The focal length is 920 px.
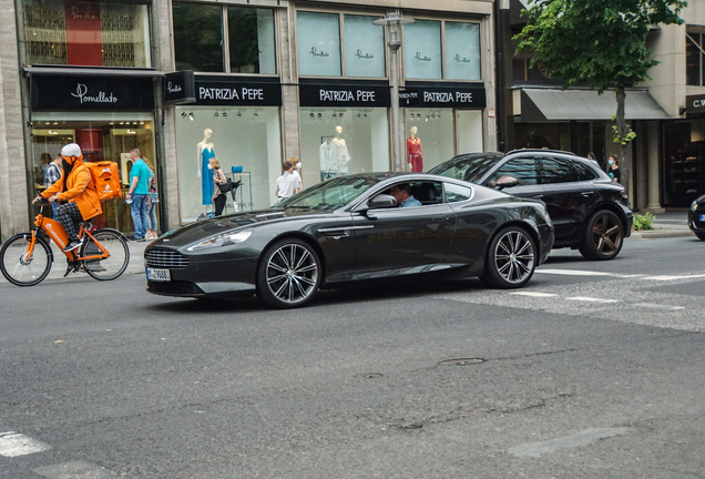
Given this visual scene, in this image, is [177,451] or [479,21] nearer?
[177,451]

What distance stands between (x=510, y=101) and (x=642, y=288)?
1846cm

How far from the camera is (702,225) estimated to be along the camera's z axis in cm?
1847

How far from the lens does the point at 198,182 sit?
73.6 feet

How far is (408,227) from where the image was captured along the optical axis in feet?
33.2

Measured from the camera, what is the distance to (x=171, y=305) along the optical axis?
10109 millimetres

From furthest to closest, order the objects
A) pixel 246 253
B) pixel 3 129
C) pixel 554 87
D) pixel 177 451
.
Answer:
pixel 554 87
pixel 3 129
pixel 246 253
pixel 177 451

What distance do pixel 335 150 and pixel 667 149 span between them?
14871 mm

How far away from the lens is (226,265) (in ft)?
29.8

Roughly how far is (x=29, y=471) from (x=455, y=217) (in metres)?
6.80

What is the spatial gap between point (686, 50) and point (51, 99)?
74.9ft

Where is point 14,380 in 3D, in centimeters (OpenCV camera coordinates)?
(-230, 96, 629)

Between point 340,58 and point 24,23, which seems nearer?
point 24,23

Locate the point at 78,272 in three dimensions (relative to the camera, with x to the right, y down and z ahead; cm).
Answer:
(-418, 50, 1408)

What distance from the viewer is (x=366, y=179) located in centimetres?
1056

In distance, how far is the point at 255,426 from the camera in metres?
5.05

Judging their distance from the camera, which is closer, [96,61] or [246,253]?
[246,253]

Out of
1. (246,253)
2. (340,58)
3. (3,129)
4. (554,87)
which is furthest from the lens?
(554,87)

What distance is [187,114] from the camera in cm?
2209

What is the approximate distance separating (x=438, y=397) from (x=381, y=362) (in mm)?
1125

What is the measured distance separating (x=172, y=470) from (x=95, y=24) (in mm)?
18241

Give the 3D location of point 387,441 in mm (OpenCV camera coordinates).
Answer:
(179, 1036, 4730)

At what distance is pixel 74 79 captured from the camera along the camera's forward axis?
20.1m
